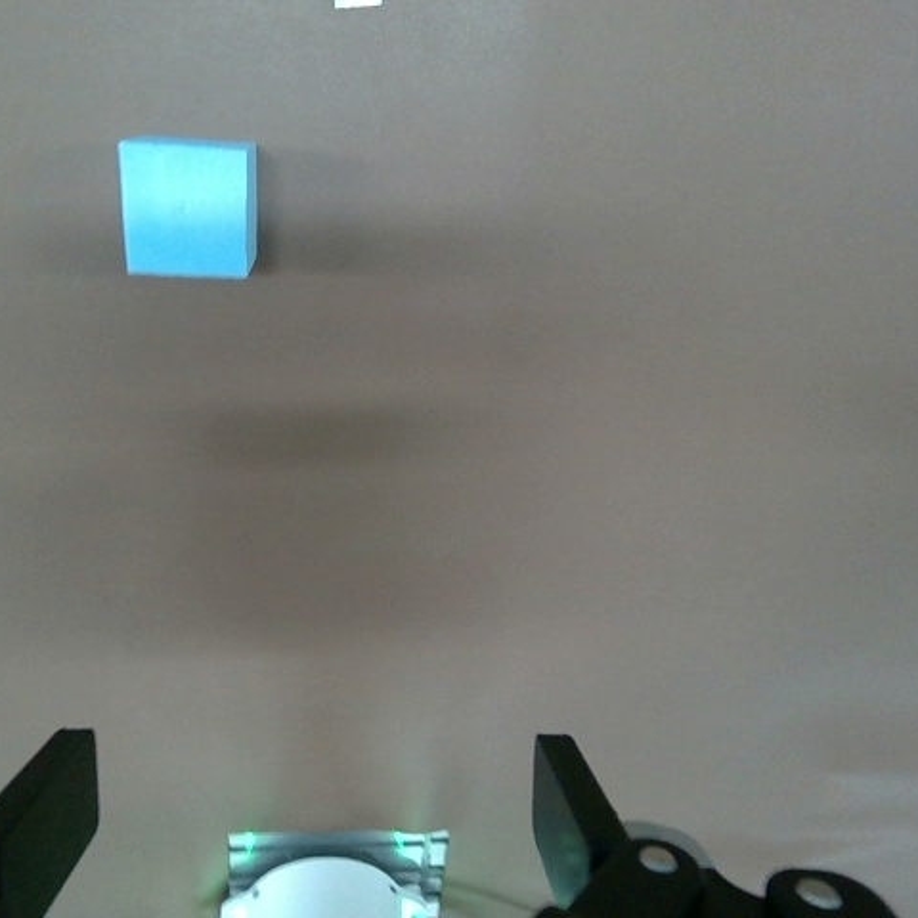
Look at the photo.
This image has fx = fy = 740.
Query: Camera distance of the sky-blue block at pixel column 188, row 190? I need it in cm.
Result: 35.6 centimeters
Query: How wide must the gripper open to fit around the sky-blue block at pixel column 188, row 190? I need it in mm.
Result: 64 millimeters
